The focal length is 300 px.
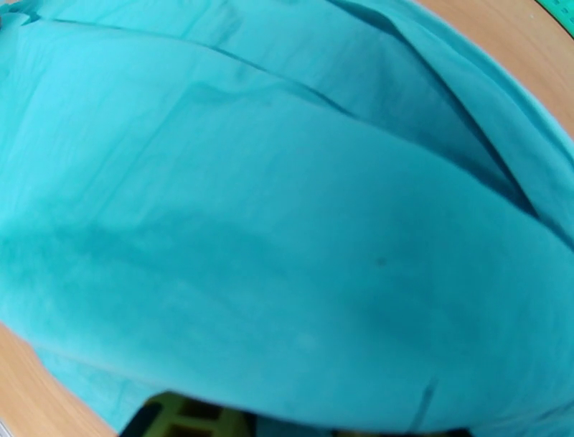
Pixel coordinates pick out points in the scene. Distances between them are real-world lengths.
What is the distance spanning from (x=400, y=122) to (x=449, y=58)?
4.4 centimetres

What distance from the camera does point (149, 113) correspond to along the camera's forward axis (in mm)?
99

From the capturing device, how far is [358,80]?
0.103 metres

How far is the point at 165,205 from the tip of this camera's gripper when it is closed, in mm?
71

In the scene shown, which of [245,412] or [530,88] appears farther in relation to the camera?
[530,88]

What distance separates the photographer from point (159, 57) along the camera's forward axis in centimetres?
10.1

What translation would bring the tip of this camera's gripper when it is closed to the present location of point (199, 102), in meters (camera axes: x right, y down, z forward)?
(-0.037, -0.093, 0.009)

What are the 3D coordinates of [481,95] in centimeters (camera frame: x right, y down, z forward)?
(7.8, -5.4, 9.9)

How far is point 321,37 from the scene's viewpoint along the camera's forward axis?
10.4cm

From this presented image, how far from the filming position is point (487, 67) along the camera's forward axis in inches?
4.11

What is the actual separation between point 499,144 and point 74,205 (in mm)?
174

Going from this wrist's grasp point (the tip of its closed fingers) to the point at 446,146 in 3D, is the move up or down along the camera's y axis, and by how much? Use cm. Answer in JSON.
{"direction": "up", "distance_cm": 7.8}

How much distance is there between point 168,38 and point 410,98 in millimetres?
105

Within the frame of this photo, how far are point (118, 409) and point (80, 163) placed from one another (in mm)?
103

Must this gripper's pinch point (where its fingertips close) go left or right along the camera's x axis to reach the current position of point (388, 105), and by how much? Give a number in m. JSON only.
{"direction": "right", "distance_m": 0.032}

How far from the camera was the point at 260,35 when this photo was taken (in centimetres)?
10.5

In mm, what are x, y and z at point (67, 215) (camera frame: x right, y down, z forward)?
(-94, -4, 95)

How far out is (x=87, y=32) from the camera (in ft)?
0.349

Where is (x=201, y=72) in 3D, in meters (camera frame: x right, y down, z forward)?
(-0.036, -0.058, 0.101)

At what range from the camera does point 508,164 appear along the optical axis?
9.8 centimetres

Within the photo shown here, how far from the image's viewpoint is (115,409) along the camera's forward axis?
0.088 meters

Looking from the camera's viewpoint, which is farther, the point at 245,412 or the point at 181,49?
the point at 181,49

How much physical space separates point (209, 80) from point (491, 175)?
115 millimetres

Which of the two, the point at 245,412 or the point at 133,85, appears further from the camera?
the point at 133,85

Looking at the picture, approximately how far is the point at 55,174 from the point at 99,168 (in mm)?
29
